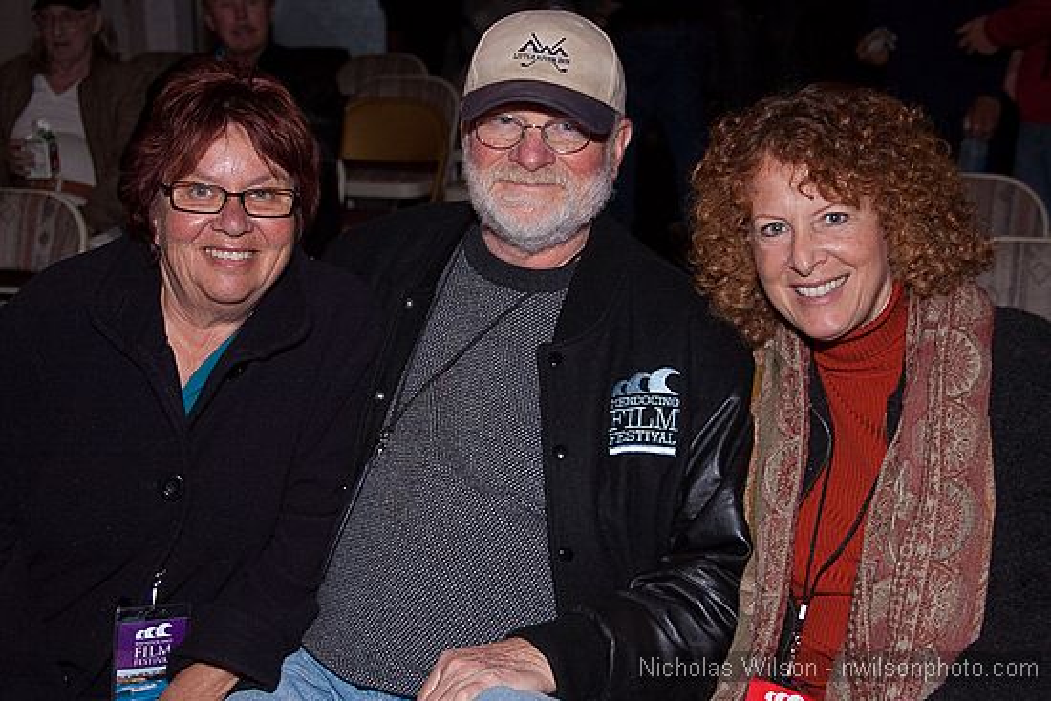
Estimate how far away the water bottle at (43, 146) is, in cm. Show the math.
Endpoints: (42, 118), (44, 180)
True span ~ 21.8 cm
Span in pixels = sqrt((44 - 42)**2 + (180 - 118)**2) = 62 px
Focal length ~ 1320 px
Depth = focal length * true span / span in pixels = 1320 * 21.8 / 62 = 464.1 cm
